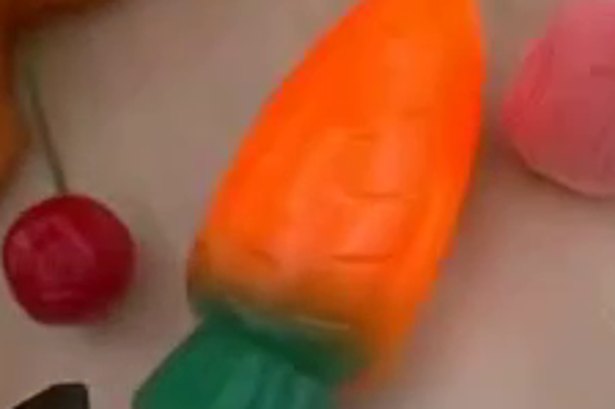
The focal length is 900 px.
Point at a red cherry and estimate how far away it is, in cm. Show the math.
Location: (70, 256)
Endpoints: (1, 258), (135, 258)
Apparent size = 135 - 1 = 134 px
True size ≈ 2.4 cm
Distance from the camera = focal length * true size / apparent size = 900 * 2.4 / 134 = 16.1 cm
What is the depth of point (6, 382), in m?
0.18
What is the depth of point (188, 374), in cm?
13.8
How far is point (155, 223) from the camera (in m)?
0.18
